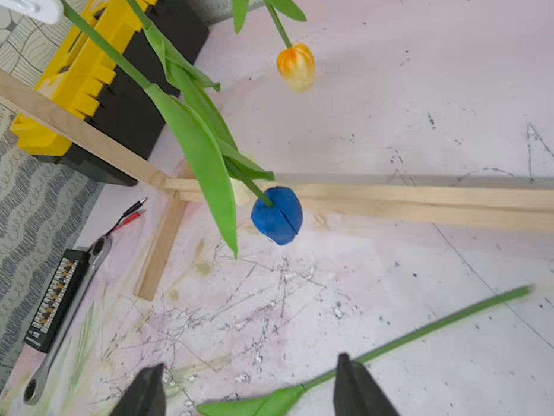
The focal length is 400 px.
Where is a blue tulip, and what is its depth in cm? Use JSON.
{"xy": [276, 221], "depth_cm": 28.5}
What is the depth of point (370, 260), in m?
0.349
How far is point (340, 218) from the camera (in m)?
0.389
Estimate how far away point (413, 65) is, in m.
0.426
